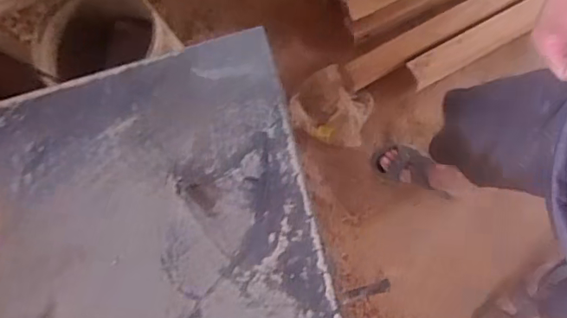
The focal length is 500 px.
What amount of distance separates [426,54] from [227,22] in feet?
2.039

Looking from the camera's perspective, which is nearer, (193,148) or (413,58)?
(193,148)

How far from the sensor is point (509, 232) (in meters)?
1.285

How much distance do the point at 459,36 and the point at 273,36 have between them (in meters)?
0.575

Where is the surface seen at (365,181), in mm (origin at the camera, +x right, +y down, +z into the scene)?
(231, 64, 1370)

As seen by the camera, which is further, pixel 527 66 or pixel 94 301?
pixel 527 66

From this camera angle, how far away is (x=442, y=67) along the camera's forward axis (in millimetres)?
1382

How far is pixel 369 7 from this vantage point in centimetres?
141.9

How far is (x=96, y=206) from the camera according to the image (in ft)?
2.018

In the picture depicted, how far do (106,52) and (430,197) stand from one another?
0.900m

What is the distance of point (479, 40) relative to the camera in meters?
1.366

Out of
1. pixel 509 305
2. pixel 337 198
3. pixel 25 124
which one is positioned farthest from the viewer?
pixel 337 198

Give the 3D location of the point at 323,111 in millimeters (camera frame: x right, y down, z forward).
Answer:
(118, -138, 1435)

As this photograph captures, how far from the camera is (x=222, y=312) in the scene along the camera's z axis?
0.558 meters

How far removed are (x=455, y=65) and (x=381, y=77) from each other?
0.714 ft

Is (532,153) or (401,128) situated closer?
(532,153)

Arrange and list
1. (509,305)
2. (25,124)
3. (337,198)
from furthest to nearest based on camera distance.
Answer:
(337,198) > (509,305) > (25,124)

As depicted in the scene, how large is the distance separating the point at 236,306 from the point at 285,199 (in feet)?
0.421

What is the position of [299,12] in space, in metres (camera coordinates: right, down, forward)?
(0.056, -0.457, 1.569)

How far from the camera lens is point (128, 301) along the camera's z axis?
584 mm

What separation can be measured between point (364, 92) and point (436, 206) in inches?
15.19

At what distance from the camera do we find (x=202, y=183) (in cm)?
60.4

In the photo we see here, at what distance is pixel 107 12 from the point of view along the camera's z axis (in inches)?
49.64
